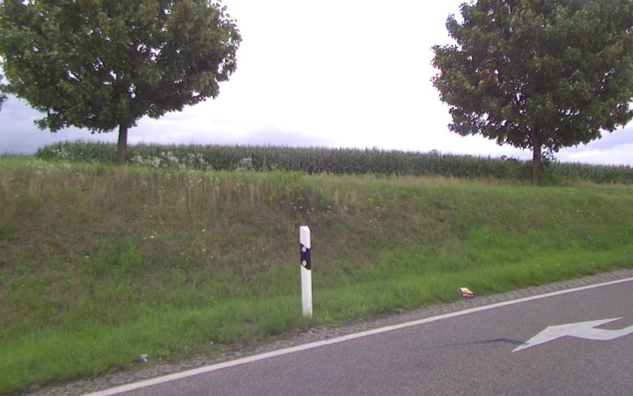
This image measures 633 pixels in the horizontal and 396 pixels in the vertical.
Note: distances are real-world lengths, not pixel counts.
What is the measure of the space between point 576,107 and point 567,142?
5.10 feet

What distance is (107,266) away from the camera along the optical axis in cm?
725

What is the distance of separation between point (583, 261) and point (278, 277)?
6109 millimetres

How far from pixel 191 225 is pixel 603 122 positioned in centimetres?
2110

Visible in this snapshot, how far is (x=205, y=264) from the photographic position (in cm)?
808

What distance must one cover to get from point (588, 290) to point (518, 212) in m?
5.78

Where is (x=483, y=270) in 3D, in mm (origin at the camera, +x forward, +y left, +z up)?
(8961, -2826, -1186)

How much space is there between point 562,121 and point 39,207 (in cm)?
2120

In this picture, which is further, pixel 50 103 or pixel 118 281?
pixel 50 103

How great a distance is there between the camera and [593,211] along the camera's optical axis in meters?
15.0

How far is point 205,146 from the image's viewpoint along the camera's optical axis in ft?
99.7

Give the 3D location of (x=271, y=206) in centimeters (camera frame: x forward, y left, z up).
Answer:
(1018, 89, -17)

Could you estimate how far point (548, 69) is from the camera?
21.1m

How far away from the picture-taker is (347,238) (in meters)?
10.2

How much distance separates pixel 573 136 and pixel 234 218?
18740 millimetres

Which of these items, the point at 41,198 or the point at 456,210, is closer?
the point at 41,198

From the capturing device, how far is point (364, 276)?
8.88m

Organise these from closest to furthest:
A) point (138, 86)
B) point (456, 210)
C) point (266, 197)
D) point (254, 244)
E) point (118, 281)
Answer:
point (118, 281), point (254, 244), point (266, 197), point (456, 210), point (138, 86)

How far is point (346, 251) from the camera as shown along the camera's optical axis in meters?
9.72

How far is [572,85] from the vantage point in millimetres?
21040

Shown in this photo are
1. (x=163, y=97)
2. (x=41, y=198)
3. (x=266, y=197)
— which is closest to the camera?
(x=41, y=198)

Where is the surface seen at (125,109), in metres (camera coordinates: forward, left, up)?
(17.04, 6.27, 2.80)

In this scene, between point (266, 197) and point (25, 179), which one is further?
point (266, 197)
